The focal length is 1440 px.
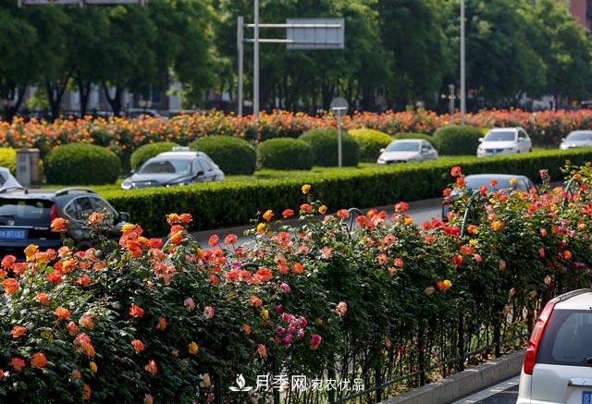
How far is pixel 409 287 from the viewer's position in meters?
12.4

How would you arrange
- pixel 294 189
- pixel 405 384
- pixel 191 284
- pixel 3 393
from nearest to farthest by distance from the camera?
pixel 3 393, pixel 191 284, pixel 405 384, pixel 294 189

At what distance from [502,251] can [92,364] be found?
23.3ft

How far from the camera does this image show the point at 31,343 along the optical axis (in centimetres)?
775

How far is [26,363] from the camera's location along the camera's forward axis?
762cm

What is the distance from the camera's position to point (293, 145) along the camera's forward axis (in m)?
52.8

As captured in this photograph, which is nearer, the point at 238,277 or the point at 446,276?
the point at 238,277

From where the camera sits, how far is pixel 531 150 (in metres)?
62.3

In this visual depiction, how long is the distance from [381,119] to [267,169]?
15612 mm

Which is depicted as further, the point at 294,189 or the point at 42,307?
the point at 294,189

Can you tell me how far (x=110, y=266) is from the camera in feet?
29.3

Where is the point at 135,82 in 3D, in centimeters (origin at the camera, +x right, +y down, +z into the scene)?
(-871, -648, 7800)

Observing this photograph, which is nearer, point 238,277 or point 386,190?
point 238,277

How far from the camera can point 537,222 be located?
1511 centimetres

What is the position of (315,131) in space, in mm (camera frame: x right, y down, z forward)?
(788, -2785, 56906)

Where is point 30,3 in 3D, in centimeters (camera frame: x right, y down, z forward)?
(-609, -457, 3300)

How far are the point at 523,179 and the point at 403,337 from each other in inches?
750

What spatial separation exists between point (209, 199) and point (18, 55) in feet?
105

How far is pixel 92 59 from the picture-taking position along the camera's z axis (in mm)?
71438

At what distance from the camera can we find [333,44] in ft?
179

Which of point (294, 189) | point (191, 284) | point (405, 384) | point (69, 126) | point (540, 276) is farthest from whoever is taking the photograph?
point (69, 126)

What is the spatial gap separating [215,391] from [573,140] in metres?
57.5

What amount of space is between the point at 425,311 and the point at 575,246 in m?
3.99
